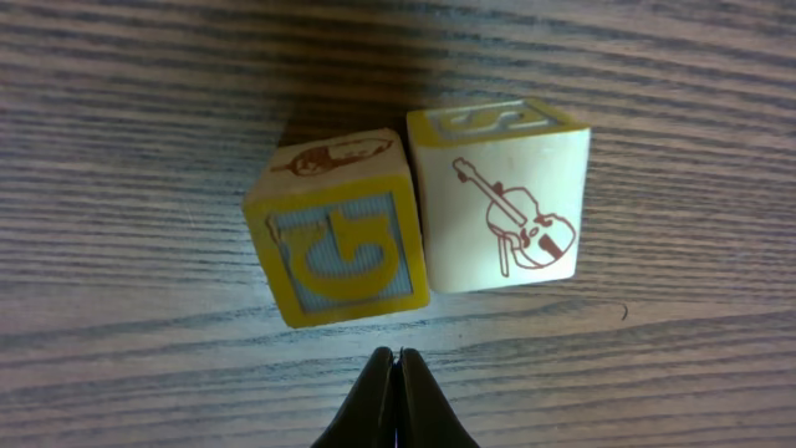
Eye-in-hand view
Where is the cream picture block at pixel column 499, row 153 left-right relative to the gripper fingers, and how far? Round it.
Right 2 cm

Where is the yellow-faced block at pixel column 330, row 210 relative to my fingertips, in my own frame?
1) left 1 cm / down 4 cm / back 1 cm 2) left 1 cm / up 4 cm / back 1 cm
2

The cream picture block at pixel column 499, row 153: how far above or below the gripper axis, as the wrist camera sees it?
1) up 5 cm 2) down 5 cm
1

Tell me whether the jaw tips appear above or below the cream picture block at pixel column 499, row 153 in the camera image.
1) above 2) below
2

